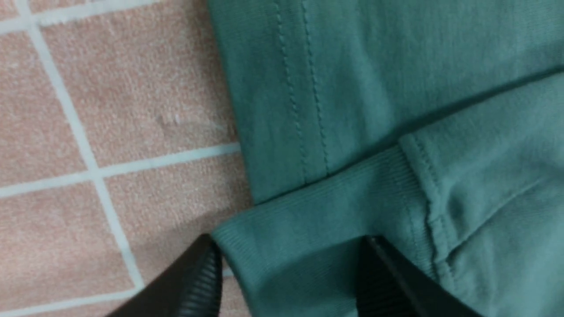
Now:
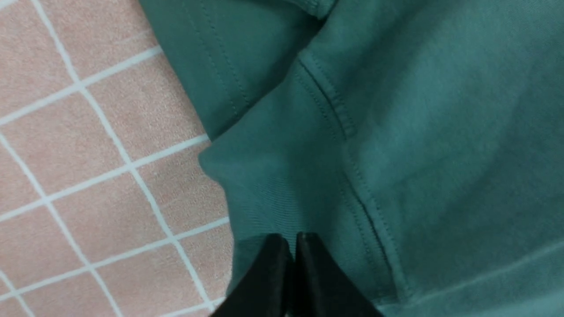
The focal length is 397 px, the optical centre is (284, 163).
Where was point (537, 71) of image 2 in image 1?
out of view
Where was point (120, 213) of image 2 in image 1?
out of view
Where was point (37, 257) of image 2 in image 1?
out of view
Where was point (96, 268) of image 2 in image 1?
out of view
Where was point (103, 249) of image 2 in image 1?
out of view
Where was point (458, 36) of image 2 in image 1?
out of view
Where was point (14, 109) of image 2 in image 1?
out of view
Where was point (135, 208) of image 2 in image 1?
out of view
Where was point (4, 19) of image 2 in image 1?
out of view
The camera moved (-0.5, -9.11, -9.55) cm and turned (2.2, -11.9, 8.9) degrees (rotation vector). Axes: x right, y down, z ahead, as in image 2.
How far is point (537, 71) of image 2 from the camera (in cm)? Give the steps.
Same point in image 1: out of view, so can't triangulate
Estimated depth ~ 14.3 cm
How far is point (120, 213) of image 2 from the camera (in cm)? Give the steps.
Same point in image 1: out of view, so can't triangulate
Estimated depth ~ 18.5 cm
